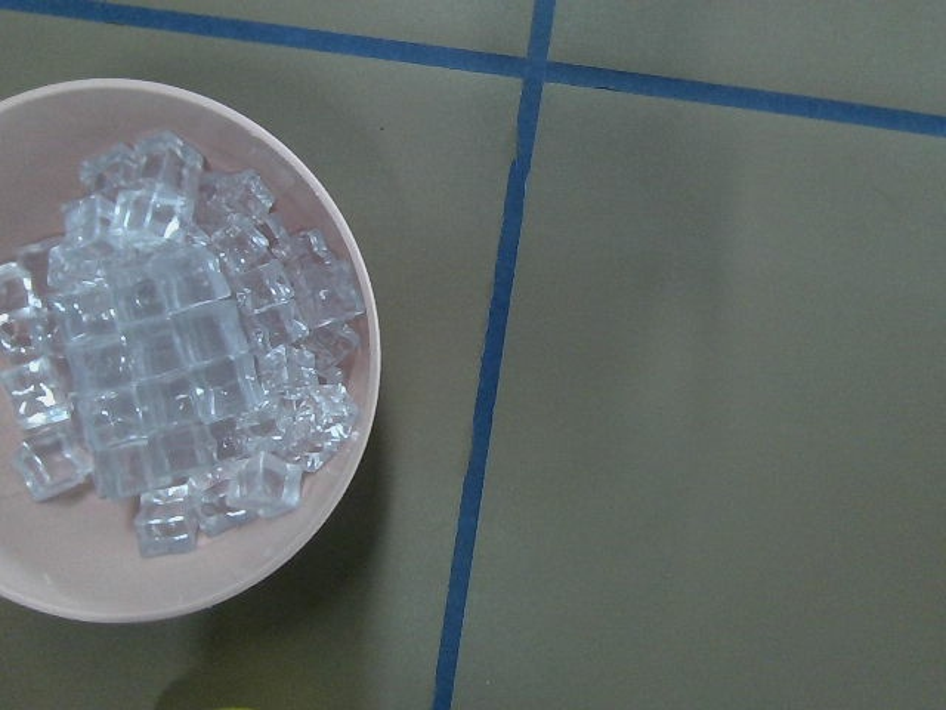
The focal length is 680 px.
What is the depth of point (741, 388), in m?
0.344
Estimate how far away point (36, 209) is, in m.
0.301
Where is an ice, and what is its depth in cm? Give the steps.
Position in the image: (166, 518)
Opposite edges: (159, 490), (172, 552)
Span in pixels = √((172 − 159)² + (552 − 490)²) = 63 px
Actual span ≈ 2.8 cm
Distance = focal length × actual span / span in pixels = 680 × 2.8 / 63 = 30.2 cm
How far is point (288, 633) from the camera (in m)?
0.353
